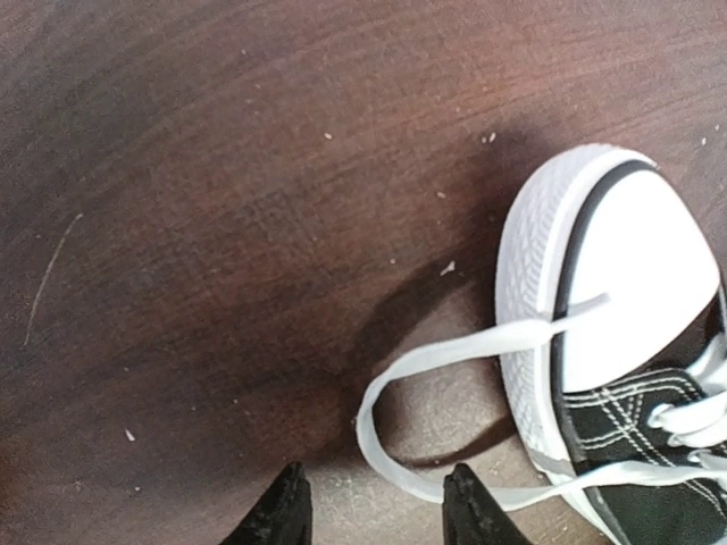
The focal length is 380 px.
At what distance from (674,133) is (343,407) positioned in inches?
7.37

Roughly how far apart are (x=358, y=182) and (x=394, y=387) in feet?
0.213

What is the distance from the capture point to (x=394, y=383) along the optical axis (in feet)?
0.385

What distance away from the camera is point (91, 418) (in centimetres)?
10.4

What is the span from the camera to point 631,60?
0.422ft

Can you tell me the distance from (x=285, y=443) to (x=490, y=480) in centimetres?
7.4

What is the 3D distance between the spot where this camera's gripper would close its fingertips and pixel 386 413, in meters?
0.027

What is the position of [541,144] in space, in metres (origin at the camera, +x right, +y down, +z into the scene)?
(0.060, -0.050, 0.122)

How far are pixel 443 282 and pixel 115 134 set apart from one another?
12.2 centimetres

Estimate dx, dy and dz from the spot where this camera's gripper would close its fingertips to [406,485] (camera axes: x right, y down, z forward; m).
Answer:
(0.009, 0.012, 0.018)

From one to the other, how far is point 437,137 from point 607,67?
93 mm

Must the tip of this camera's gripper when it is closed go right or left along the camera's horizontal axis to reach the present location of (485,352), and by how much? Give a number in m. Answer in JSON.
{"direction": "right", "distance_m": 0.028}

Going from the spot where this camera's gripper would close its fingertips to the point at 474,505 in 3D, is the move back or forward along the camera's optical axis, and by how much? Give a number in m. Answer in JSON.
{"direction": "back", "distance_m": 0.024}

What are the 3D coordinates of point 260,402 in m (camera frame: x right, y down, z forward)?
(-0.035, 0.037, 0.112)

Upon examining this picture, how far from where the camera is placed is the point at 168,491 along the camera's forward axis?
10.8cm

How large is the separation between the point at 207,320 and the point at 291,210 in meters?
0.042

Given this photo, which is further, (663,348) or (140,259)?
(140,259)

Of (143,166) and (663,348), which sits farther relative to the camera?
(143,166)

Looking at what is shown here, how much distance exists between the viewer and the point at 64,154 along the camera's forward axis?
0.101m

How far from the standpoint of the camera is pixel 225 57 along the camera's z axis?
108mm

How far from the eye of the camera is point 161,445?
0.354 feet

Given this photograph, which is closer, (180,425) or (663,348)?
(663,348)

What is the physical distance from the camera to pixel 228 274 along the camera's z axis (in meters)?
0.110

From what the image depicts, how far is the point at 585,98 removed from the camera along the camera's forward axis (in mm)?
125

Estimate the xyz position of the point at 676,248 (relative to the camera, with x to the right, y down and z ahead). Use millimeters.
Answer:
(85, -10, 83)
